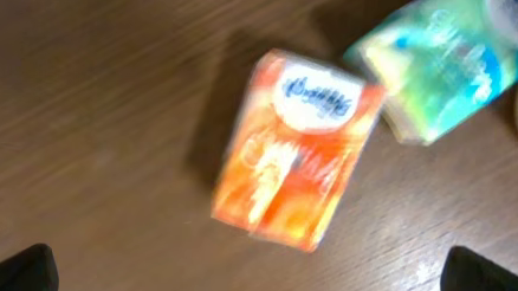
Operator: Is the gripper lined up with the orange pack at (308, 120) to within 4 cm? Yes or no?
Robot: Yes
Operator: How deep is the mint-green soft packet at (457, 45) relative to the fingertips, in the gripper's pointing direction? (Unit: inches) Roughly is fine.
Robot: About 3 in.
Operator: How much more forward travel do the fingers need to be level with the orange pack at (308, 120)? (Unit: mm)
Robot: Looks like 75 mm.
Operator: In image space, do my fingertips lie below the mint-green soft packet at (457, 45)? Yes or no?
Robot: Yes.
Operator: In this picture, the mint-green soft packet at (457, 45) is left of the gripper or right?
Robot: From what I can see, right.
